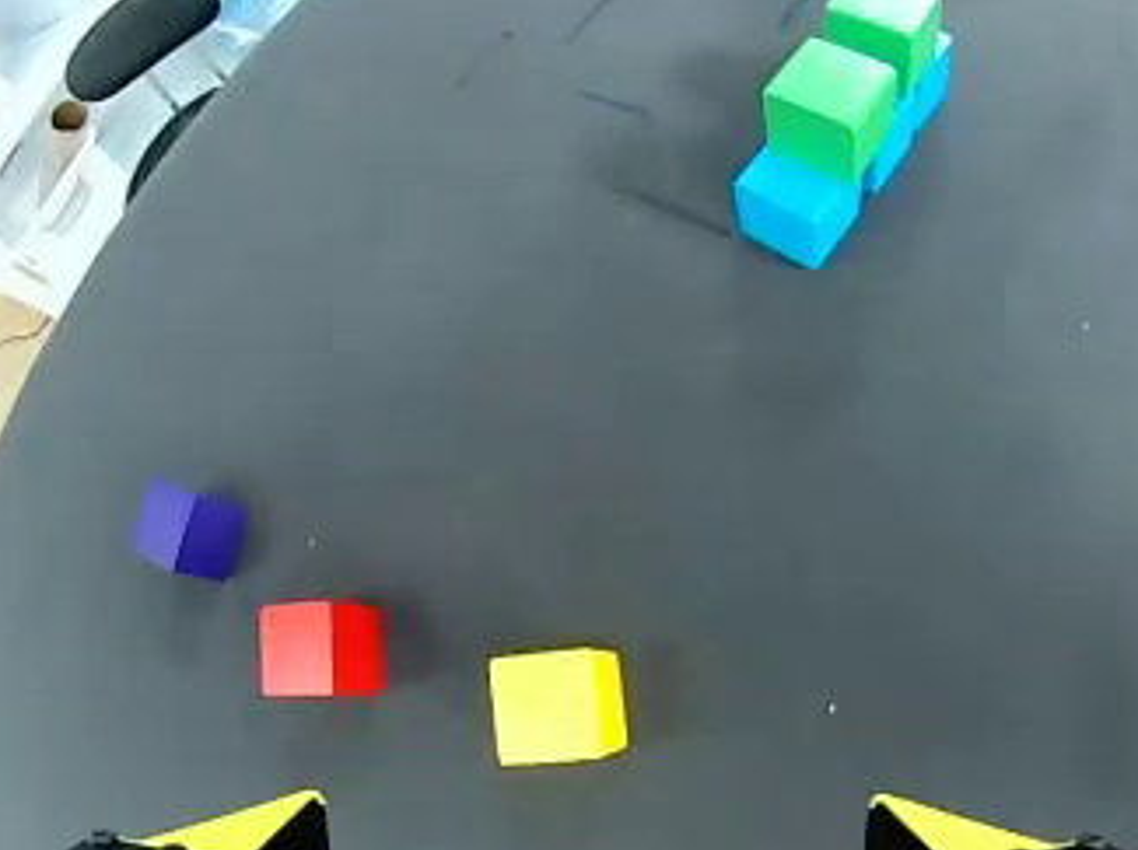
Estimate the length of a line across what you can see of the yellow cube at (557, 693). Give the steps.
True size ≈ 3.0 cm
Edges: (553, 652), (564, 764)
Size in pixels = √((564 − 553)² + (764 − 652)²) = 113 px
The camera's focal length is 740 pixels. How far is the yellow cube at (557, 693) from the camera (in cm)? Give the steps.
Depth = focal length × true size ÷ size in pixels = 740 × 3.0 ÷ 113 = 19.6 cm
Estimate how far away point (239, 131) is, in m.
0.32
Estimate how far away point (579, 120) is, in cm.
26.1
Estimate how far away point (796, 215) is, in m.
0.20
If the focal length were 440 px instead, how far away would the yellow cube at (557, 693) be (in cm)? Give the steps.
Depth = focal length × true size ÷ size in pixels = 440 × 3.0 ÷ 113 = 11.7 cm
